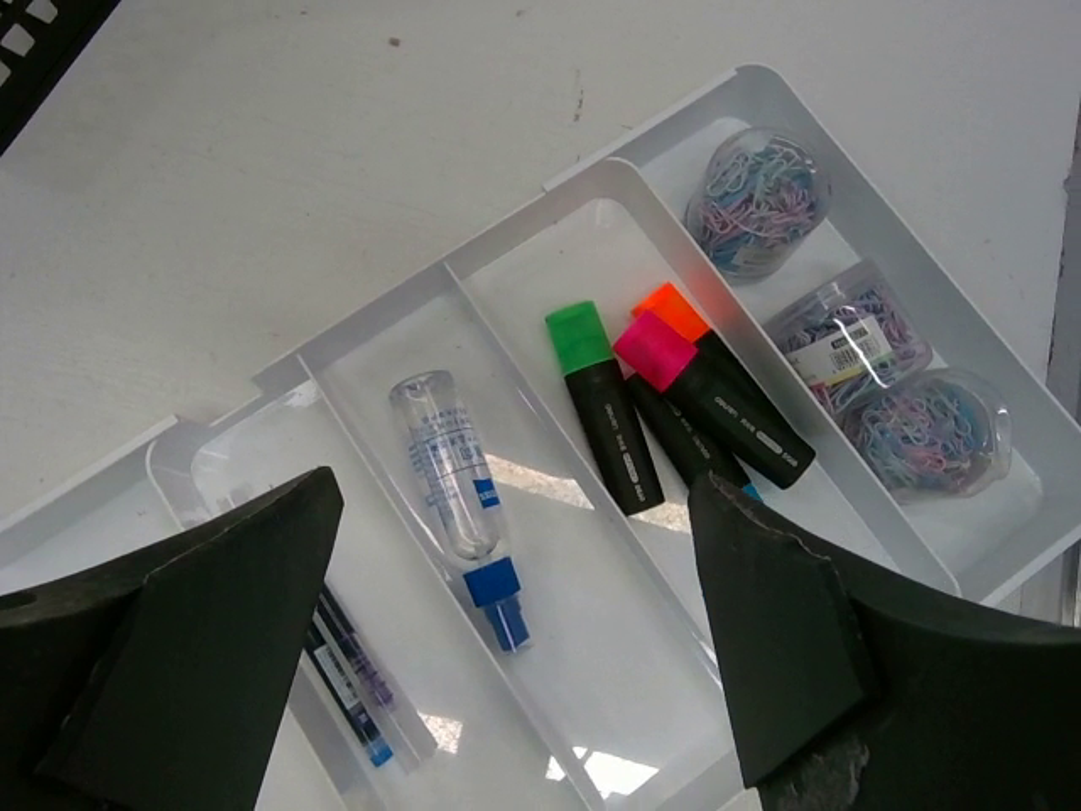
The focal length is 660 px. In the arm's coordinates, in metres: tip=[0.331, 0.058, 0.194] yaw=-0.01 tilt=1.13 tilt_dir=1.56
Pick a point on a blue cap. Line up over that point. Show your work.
Blue cap: pixel (494, 583)
Spot straight below the gripper: (522, 536)
Offset right in the image ≈ -0.012 m
Offset up in the image ≈ -0.022 m
Image right, in the arm's axes = (cos(yaw), sin(yaw)) = (cos(-0.01), sin(-0.01)) = (1.000, -0.010)
Image up, in the arm's axes = (-sin(yaw), cos(yaw)) = (0.010, 1.000)
Move = offset right × image right + offset up × image up = -0.012 × (1.000, -0.010) + (-0.022) × (0.010, 1.000) = (-0.012, -0.022) m
Goal = tip + move = (0.331, 0.058) + (-0.012, -0.022) = (0.319, 0.036) m
Length of the move = √((-0.012)² + (-0.022)²) = 0.025 m
Lined up already (within 0.02 m)? 0.025 ≥ 0.02, so no
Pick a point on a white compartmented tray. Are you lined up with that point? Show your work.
White compartmented tray: pixel (605, 717)
Spot straight below the gripper: (522, 536)
Offset right in the image ≈ 0.040 m
Offset up in the image ≈ -0.081 m
Image right, in the arm's axes = (cos(yaw), sin(yaw)) = (cos(-0.01), sin(-0.01)) = (1.000, -0.010)
Image up, in the arm's axes = (-sin(yaw), cos(yaw)) = (0.010, 1.000)
Move = offset right × image right + offset up × image up = 0.040 × (1.000, -0.010) + (-0.081) × (0.010, 1.000) = (0.039, -0.081) m
Goal = tip + move = (0.331, 0.058) + (0.039, -0.081) = (0.370, -0.023) m
Length of the move = √(0.039² + (-0.081)²) = 0.090 m
Lined up (within 0.02 m)? 0.090 ≥ 0.02, so no
